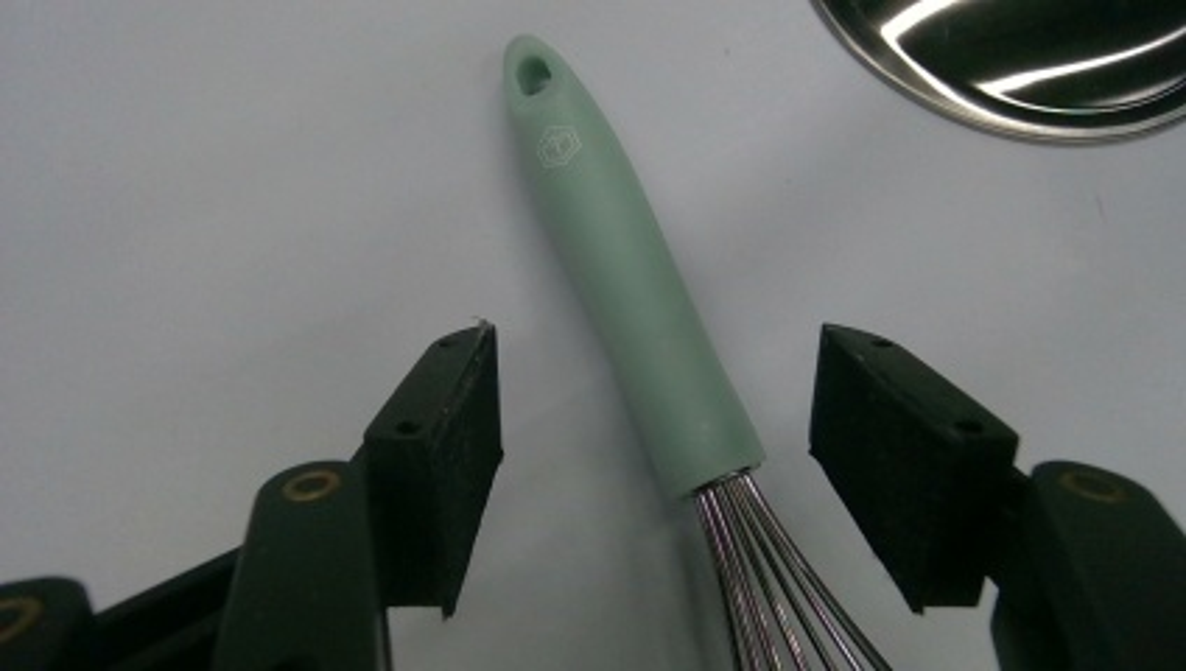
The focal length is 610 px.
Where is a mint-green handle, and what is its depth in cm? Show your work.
Position in the image: (594, 208)
Endpoints: (574, 280), (660, 241)
Span in pixels = √((660 - 574)² + (280 - 241)²) = 94 px
Real span ≈ 2.2 cm
Distance = focal length · real span / span in pixels = 610 · 2.2 / 94 = 14.3 cm
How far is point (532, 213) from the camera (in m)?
0.164
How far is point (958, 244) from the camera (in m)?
0.165
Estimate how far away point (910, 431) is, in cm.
7.6
